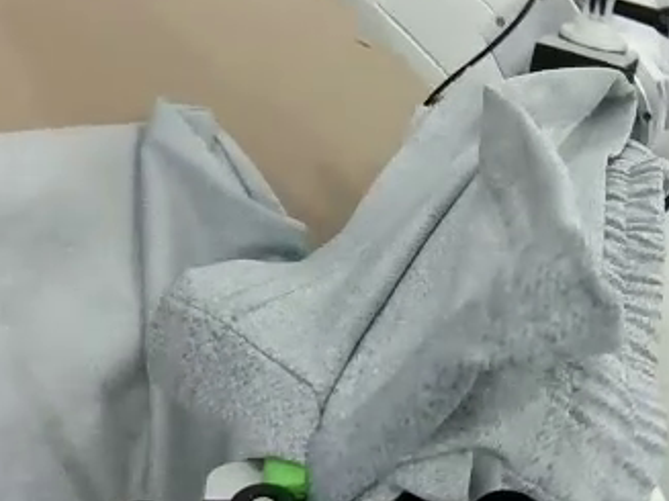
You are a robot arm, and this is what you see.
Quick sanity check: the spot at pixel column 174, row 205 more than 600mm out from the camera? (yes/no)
no

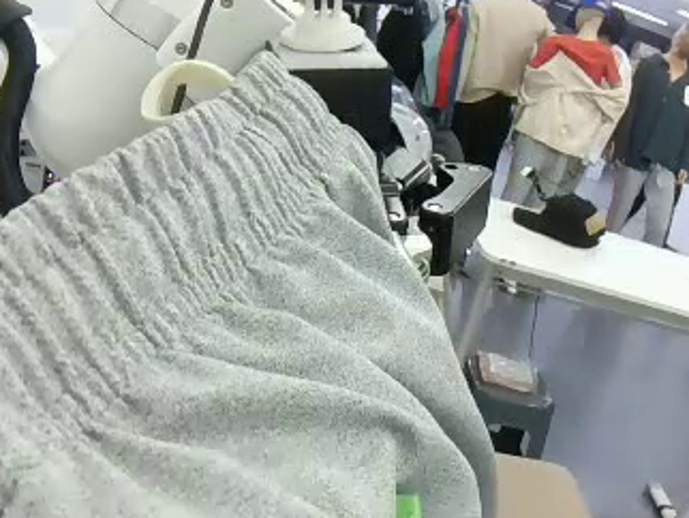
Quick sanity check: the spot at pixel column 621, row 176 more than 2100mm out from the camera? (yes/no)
yes

